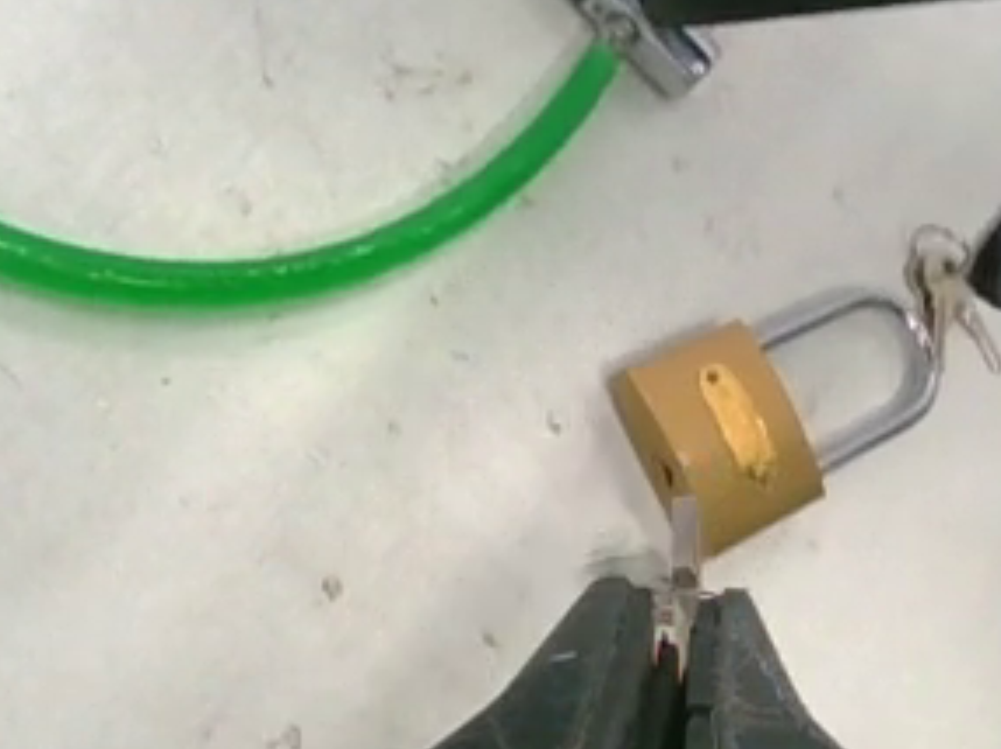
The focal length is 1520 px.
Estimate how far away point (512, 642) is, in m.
0.383
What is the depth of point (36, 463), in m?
0.330
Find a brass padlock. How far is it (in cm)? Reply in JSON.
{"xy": [722, 442], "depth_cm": 41.5}
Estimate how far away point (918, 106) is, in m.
0.521
